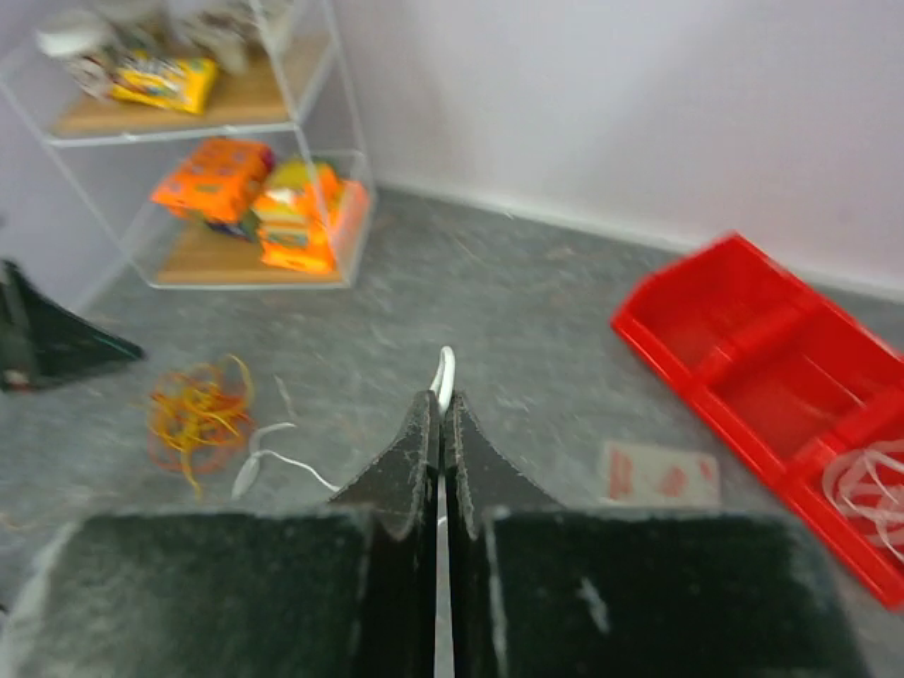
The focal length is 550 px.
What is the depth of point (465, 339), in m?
0.690
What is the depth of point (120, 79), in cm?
60.4
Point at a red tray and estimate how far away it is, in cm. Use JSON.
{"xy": [773, 366], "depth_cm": 61.7}
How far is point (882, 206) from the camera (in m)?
0.622
